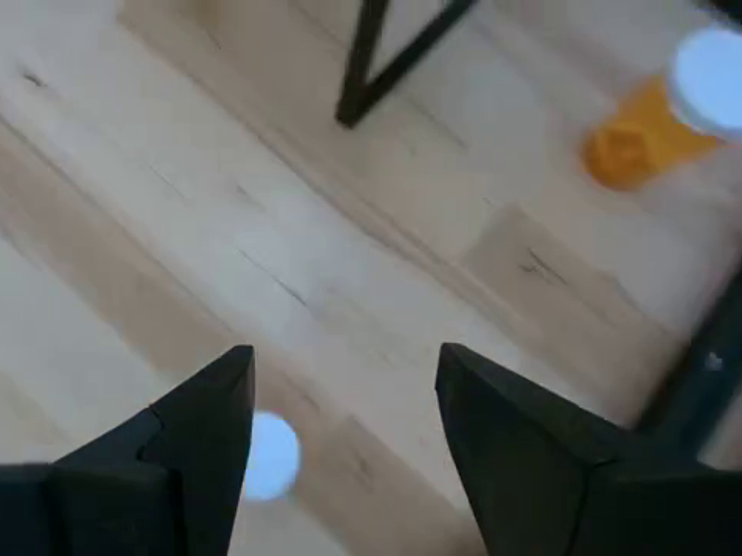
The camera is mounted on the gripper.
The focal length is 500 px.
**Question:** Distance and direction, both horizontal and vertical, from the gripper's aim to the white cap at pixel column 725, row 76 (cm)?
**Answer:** right: 16, up: 6

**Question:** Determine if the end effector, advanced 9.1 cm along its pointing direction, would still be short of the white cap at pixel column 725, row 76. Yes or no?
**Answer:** Yes

